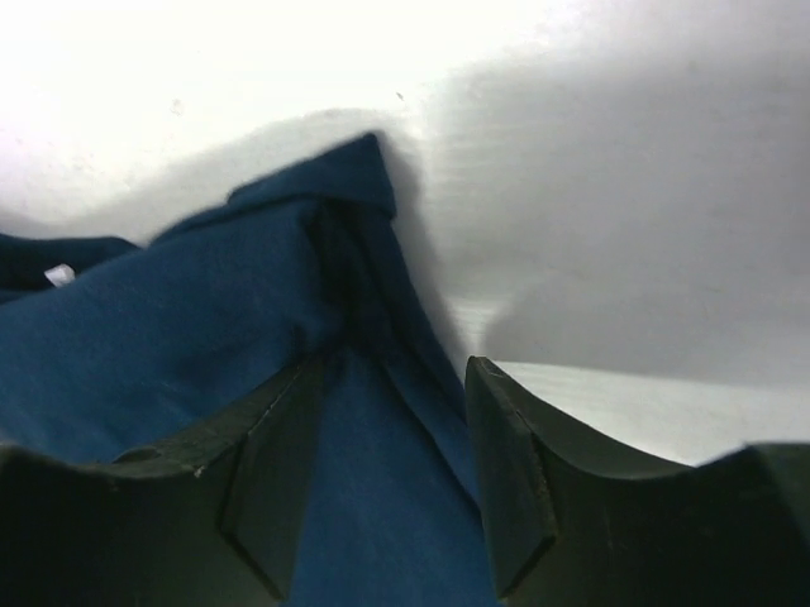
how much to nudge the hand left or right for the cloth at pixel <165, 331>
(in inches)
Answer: My estimate is 2.7 inches left.
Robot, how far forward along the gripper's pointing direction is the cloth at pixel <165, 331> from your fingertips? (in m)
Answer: Around 0.007 meters to go.
